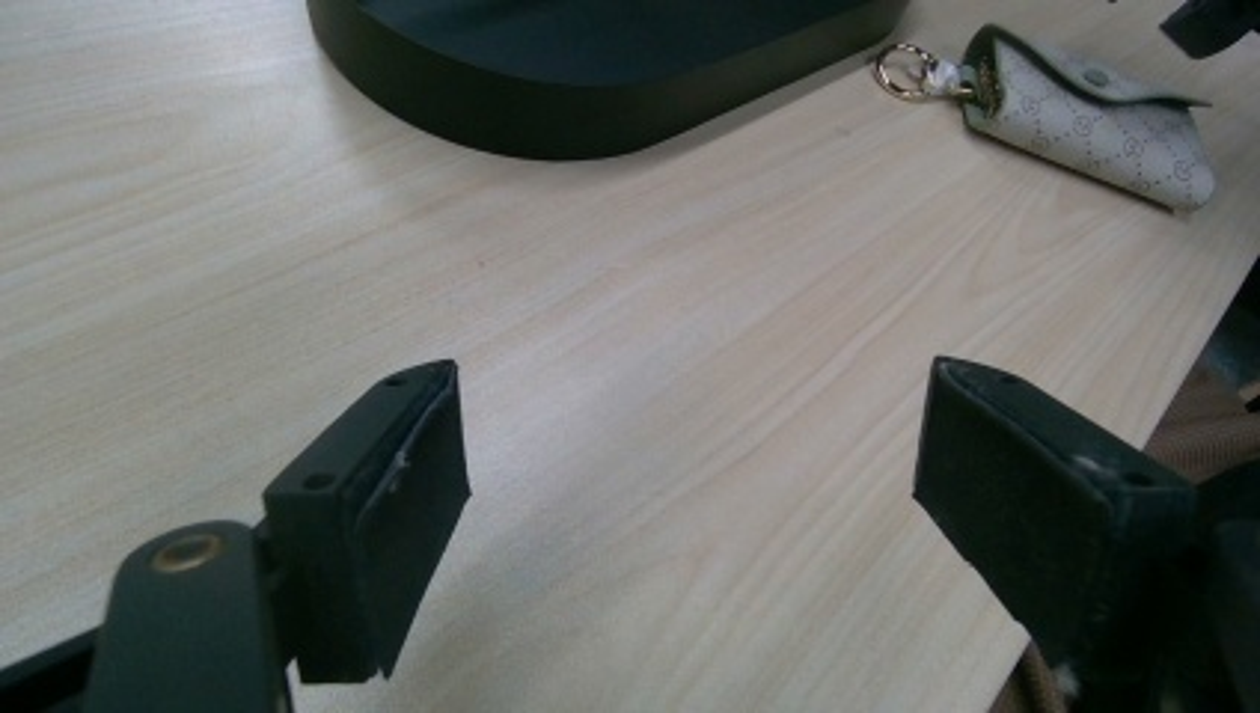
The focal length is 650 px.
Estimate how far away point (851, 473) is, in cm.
17.5
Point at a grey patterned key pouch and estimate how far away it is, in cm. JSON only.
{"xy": [1056, 105], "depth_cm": 26.5}
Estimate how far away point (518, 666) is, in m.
0.132
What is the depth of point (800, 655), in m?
0.147
